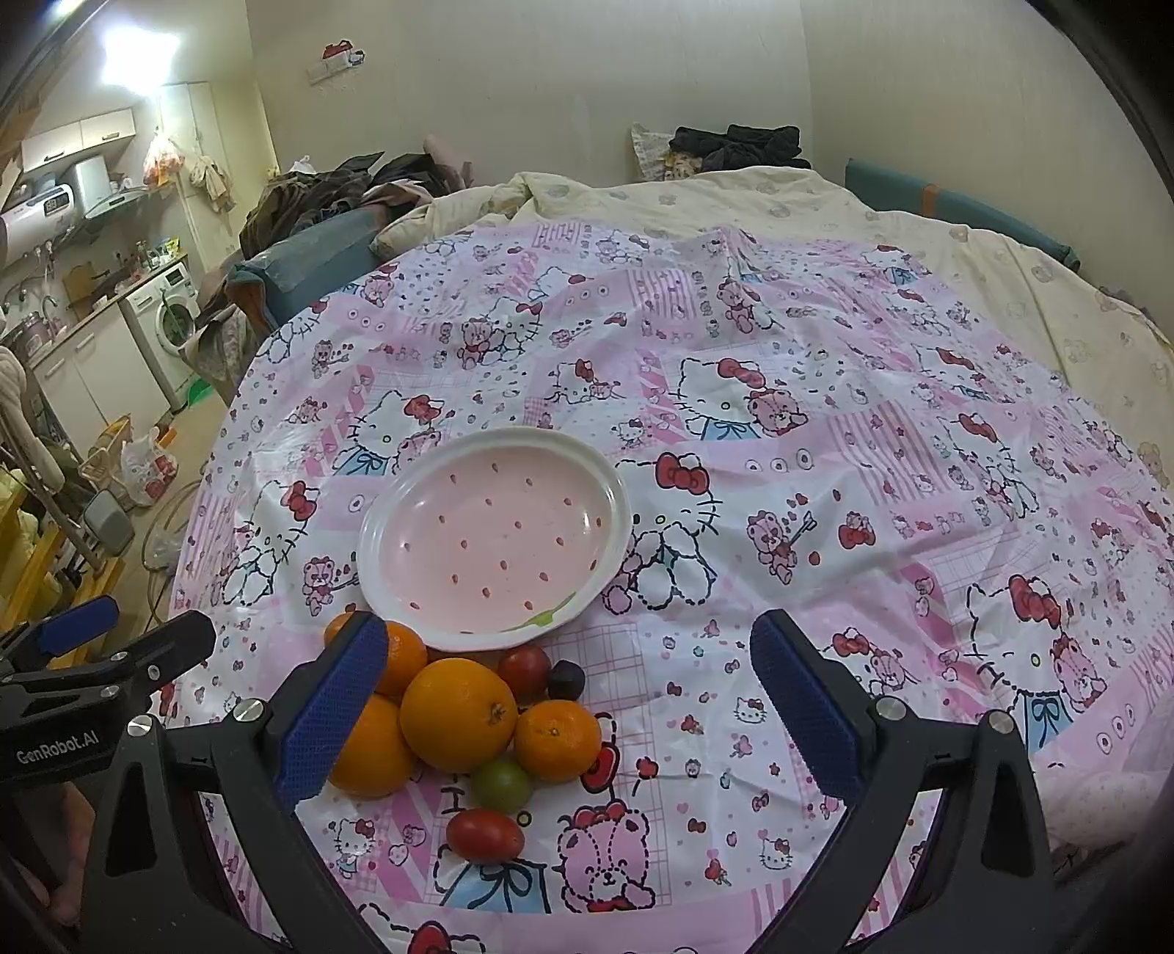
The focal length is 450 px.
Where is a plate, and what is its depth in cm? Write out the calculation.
Position in the image: (503, 531)
Endpoints: (367, 600), (618, 478)
Apparent size = √((618 − 367)² + (600 − 478)²) = 279 px
Actual size ≈ 19.7 cm
Depth = focal length × actual size / apparent size = 450 × 19.7 / 279 = 31.8 cm
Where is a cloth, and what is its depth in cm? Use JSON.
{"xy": [743, 147], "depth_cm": 110.7}
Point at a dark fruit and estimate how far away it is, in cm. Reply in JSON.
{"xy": [523, 667], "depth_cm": 23.6}
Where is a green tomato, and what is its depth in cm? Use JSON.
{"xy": [503, 787], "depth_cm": 18.5}
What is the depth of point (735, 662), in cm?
23.1
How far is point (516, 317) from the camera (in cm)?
52.2
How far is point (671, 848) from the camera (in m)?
0.153
